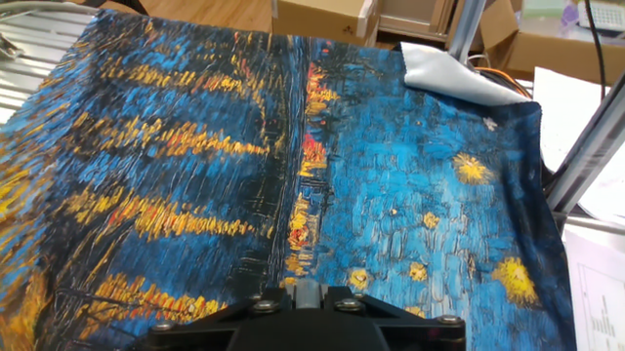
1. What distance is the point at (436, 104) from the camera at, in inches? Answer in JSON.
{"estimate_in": 29.1}
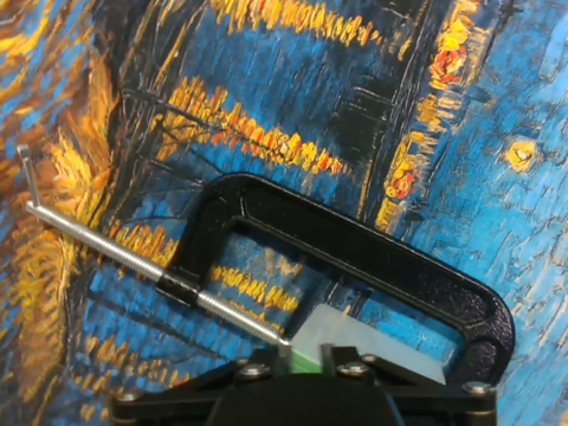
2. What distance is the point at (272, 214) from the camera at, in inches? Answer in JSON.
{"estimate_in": 18.3}
